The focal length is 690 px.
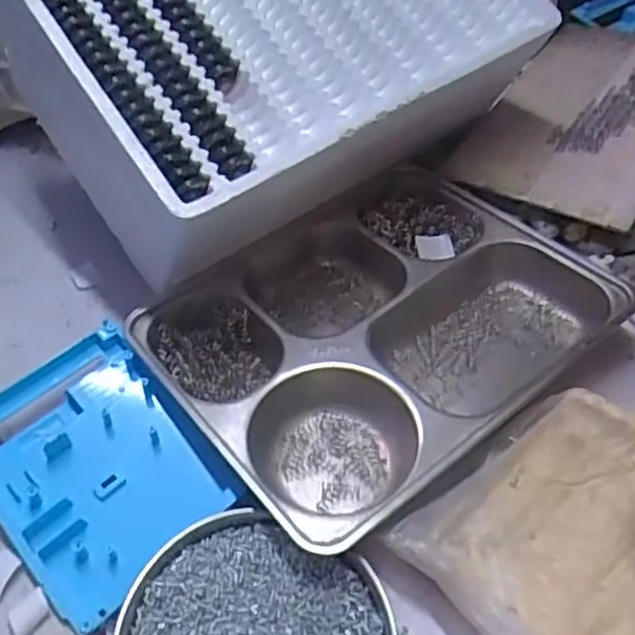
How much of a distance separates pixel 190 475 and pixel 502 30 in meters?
0.400

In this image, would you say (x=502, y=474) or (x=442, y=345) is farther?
(x=442, y=345)

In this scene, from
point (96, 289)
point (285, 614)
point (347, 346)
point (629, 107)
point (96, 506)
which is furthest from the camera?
point (629, 107)

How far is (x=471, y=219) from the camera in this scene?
1.765ft

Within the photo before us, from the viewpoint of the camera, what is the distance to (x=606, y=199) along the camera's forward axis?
541 millimetres

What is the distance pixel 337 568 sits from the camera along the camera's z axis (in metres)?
0.377

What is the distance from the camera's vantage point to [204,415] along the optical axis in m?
0.420

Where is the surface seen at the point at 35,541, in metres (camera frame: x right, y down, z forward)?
(-0.160, 0.127, 0.388)

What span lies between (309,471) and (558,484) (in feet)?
0.460

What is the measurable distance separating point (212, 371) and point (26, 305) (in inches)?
6.89

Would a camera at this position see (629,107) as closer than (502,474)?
No

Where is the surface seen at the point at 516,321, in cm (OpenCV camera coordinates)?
(14.0, 0.2, 50.7)

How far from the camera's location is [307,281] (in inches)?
21.38

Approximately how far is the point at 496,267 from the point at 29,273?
0.368 metres

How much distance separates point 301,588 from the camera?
37.3 centimetres

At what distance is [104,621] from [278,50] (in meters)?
0.369

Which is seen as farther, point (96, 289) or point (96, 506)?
point (96, 289)

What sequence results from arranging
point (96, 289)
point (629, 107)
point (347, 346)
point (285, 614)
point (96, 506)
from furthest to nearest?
point (629, 107)
point (96, 289)
point (347, 346)
point (96, 506)
point (285, 614)

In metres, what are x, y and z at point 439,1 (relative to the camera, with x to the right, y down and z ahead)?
(0.094, -0.244, 0.529)

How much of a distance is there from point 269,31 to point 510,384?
29.1 cm

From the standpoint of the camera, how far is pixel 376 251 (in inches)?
20.63

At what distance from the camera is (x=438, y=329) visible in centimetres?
49.8

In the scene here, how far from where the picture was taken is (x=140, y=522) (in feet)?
1.320
